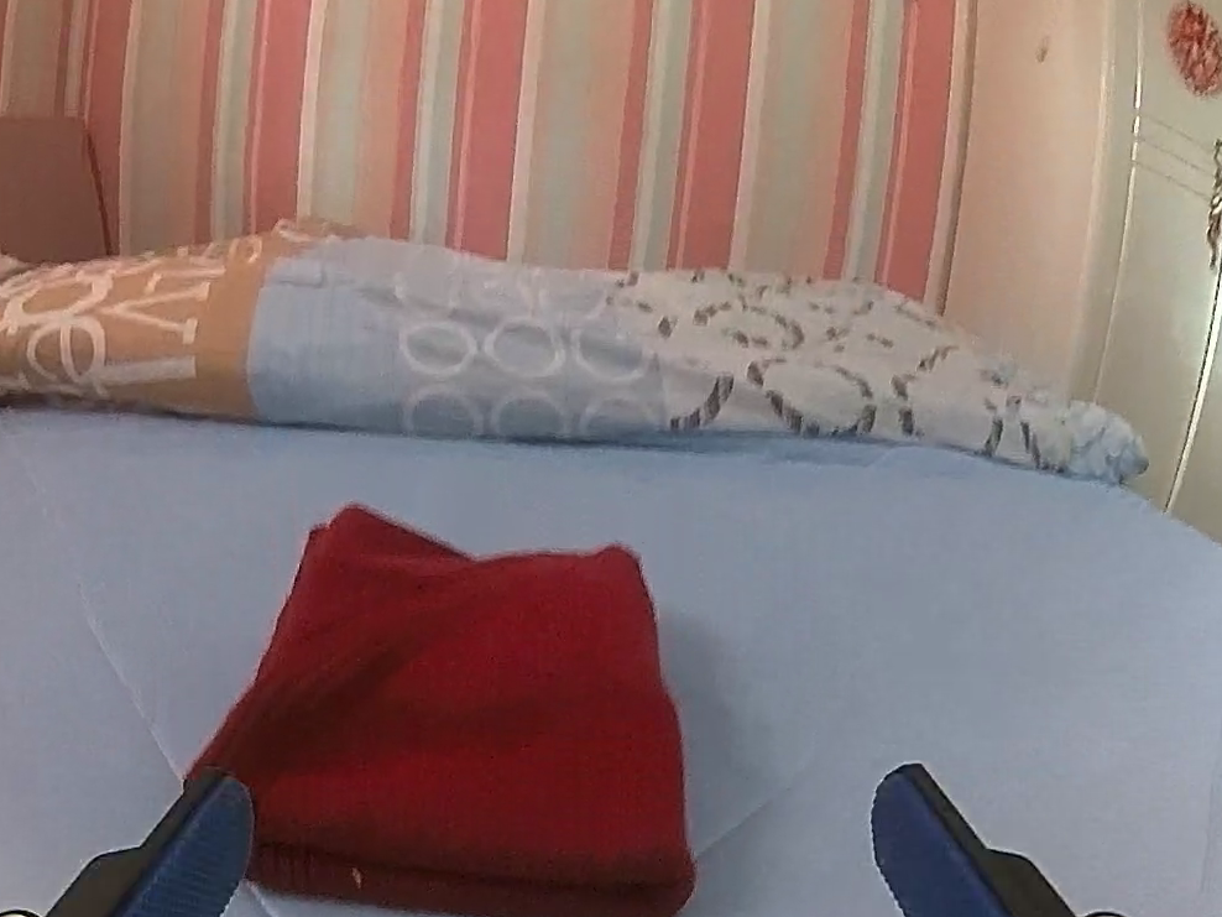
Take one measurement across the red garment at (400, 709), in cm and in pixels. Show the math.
Actual size ≈ 19.8 cm
Edges: (244, 689), (683, 747)
Apparent size = sqrt((683 - 244)^2 + (747 - 689)^2) = 443 px
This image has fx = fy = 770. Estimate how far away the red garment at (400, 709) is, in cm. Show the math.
Distance from the camera = focal length * actual size / apparent size = 770 * 19.8 / 443 = 34.4 cm
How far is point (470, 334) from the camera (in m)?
0.851
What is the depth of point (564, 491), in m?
0.728
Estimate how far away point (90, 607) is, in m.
0.473
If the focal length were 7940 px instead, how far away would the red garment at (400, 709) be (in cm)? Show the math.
Distance from the camera = focal length * actual size / apparent size = 7940 * 19.8 / 443 = 354.9 cm
